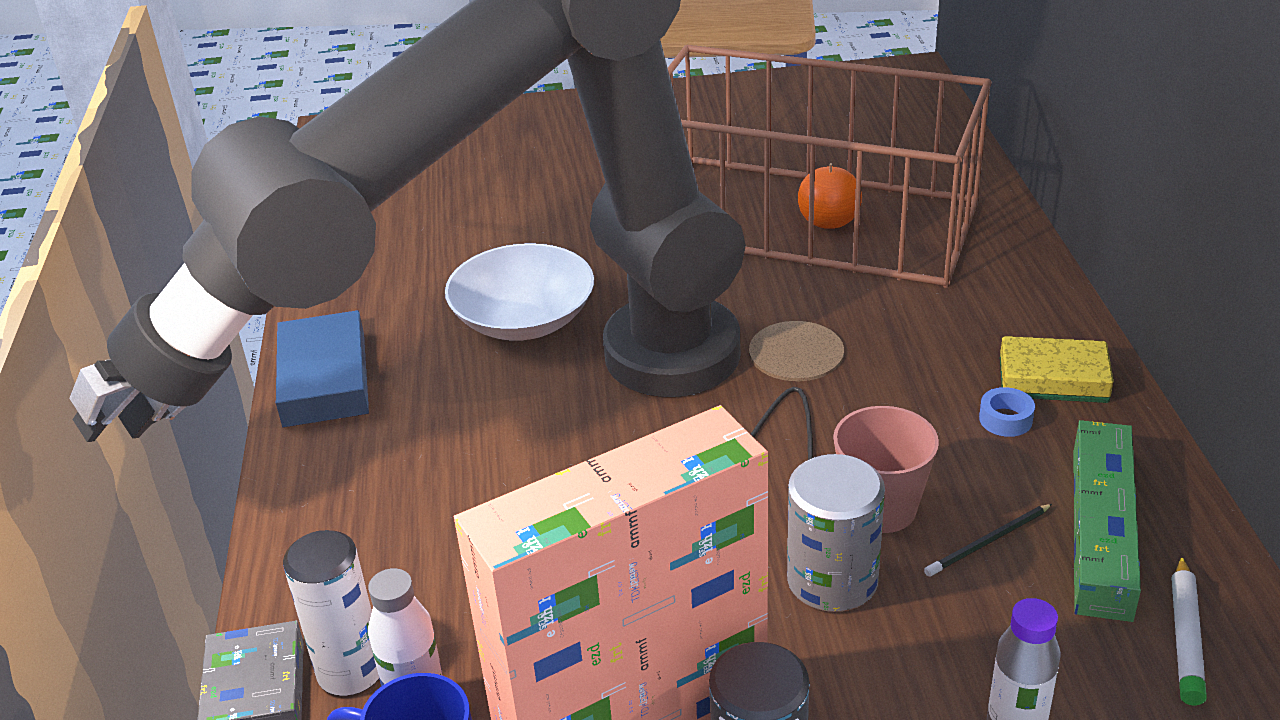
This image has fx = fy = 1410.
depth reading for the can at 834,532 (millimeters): 1075
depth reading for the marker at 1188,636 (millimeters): 1072
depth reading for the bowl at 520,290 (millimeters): 1507
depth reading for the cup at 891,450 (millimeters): 1225
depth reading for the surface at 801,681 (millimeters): 927
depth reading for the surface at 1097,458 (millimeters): 1206
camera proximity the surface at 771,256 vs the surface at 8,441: surface at 8,441
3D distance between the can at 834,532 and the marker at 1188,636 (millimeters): 280
